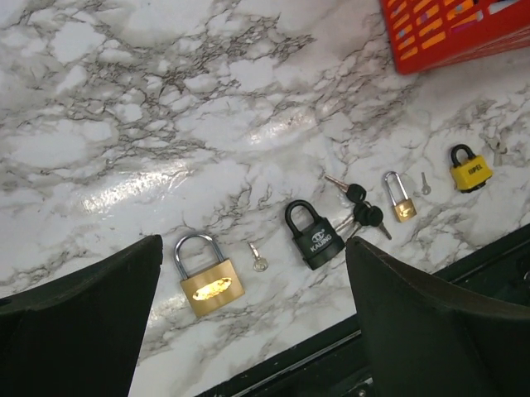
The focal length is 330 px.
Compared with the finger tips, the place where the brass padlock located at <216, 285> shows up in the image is lower.
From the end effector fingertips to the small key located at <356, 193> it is 32.5 centimetres.
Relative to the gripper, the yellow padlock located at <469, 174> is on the right.
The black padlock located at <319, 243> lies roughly 27.8 centimetres from the fingertips.
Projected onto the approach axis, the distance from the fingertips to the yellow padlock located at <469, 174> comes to 24.9 centimetres.
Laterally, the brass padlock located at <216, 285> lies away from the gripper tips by 5.6 centimetres left.
